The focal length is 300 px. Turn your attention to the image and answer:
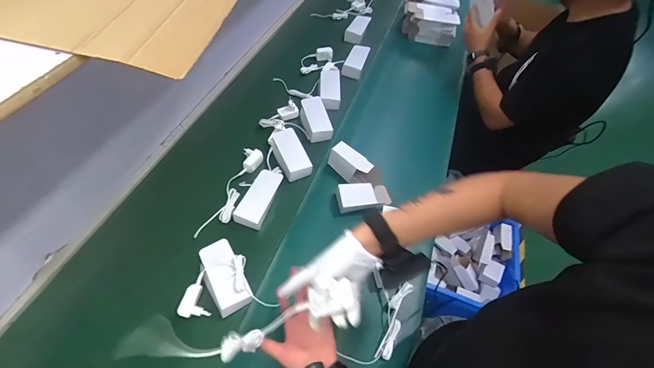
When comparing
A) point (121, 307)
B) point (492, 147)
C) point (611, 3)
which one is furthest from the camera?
point (492, 147)

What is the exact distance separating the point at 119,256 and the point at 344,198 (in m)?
0.531

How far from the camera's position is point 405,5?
49.91 inches

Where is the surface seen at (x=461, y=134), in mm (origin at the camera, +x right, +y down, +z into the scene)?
(495, -183, 1116)

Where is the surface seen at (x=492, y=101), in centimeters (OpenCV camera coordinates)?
(52.3, -26.1, 96.0)

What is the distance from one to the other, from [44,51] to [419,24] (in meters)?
1.220

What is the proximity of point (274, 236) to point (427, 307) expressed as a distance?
73.3 centimetres

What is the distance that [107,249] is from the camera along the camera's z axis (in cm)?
67.6

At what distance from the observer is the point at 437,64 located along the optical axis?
1.162m

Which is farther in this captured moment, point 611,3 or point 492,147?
point 492,147

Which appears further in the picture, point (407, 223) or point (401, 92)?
point (401, 92)

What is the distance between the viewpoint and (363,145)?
5.322 feet

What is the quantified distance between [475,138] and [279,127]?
2.344 feet

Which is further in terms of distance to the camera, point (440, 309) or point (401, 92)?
point (401, 92)

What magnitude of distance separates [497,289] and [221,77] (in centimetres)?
127.9

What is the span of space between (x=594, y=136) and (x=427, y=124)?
1.915ft

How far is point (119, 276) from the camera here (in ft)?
2.199

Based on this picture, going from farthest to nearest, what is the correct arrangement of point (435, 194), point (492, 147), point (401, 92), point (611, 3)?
point (401, 92) → point (492, 147) → point (611, 3) → point (435, 194)

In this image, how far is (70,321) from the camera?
1.944 feet

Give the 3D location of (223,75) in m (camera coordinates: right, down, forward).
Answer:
(-0.355, -0.373, 1.045)

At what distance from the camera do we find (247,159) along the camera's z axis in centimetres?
80.4

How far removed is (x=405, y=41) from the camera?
48.54 inches

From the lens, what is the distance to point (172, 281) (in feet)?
2.382
